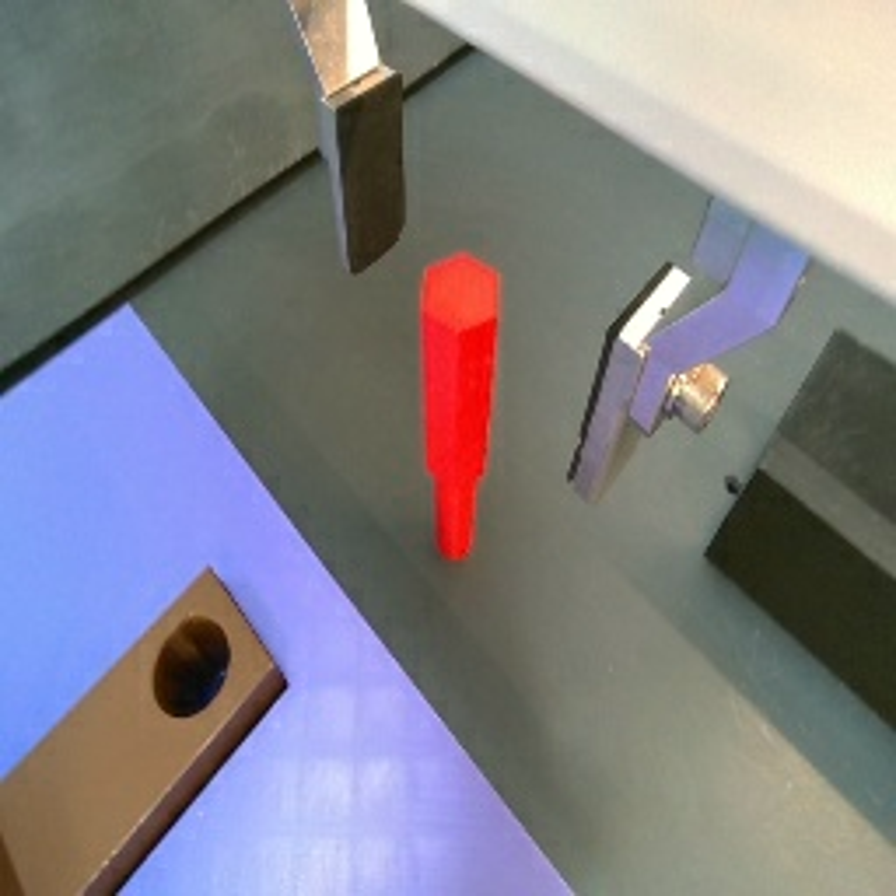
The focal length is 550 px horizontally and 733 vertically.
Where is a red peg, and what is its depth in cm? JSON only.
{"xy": [460, 306], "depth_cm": 13.9}
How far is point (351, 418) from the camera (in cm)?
25.0
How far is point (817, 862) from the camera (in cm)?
17.1
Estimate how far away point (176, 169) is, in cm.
29.0
